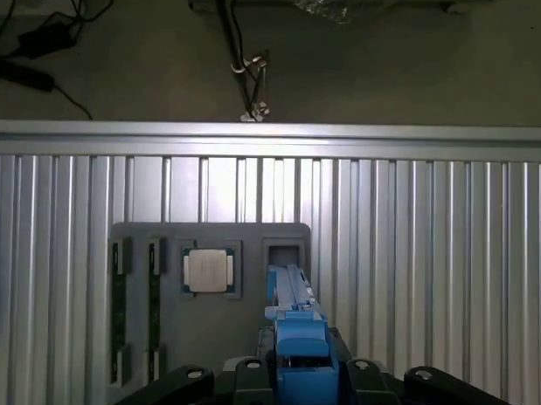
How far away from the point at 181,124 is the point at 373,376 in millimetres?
321

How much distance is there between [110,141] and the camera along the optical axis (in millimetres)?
360

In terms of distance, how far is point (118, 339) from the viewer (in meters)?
0.332

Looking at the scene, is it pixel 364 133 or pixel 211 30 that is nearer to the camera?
pixel 364 133

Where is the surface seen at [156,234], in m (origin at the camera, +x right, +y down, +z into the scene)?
(-0.116, 0.032, 0.347)

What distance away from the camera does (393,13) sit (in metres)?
1.199

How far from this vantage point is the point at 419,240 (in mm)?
357

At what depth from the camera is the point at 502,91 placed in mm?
1188

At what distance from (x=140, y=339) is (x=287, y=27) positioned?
1.146 metres

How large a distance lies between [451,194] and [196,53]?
107.4 centimetres

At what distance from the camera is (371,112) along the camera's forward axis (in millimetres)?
1178

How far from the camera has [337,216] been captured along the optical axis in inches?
14.08

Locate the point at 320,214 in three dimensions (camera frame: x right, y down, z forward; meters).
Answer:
(0.052, 0.012, 0.357)

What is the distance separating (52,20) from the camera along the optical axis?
3.842ft

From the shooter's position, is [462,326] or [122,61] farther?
[122,61]

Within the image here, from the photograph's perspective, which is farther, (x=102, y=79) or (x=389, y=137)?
(x=102, y=79)

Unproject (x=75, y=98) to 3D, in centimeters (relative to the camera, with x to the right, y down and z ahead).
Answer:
(-67.4, -36.1, 118.1)

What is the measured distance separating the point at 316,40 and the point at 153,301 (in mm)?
1117

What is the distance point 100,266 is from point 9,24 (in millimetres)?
1300

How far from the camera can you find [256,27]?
1.192 metres

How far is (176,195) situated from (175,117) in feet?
2.956
